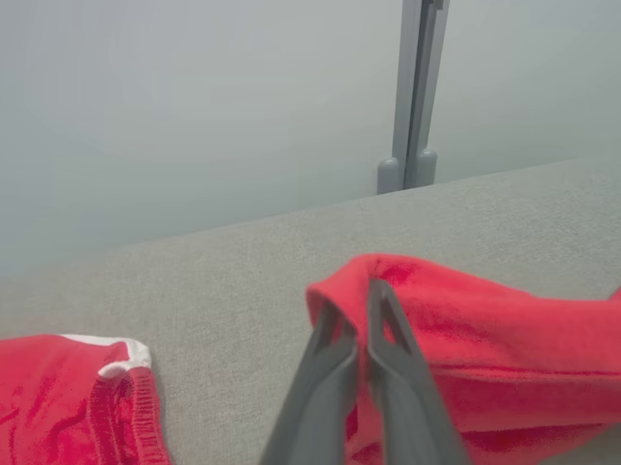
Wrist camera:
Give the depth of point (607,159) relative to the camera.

477 mm

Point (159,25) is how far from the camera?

501 mm

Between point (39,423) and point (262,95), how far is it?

453 mm

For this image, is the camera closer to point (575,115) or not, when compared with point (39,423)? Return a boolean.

False

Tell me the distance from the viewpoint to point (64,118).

553 mm

